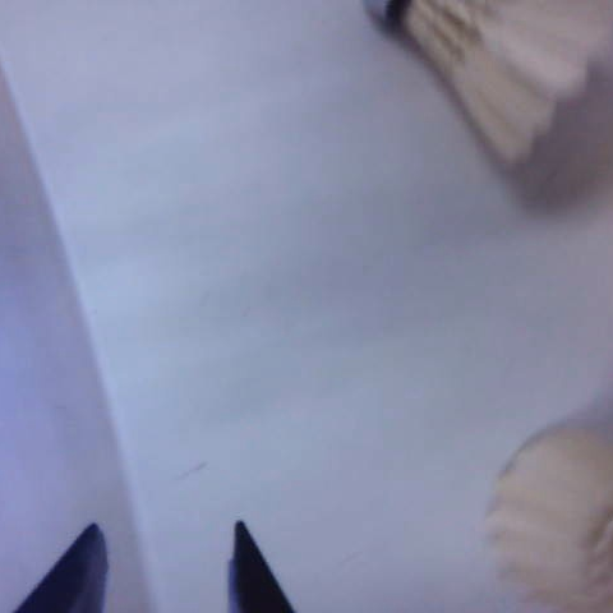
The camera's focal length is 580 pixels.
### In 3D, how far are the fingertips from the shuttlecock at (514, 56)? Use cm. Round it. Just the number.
17

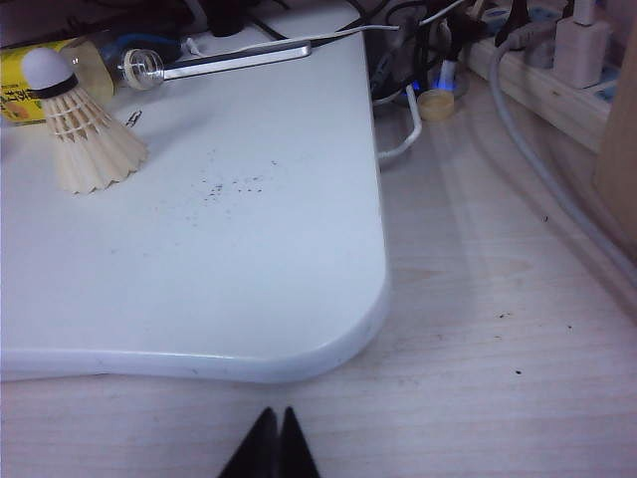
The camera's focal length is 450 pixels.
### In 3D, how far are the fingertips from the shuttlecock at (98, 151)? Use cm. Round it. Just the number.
26

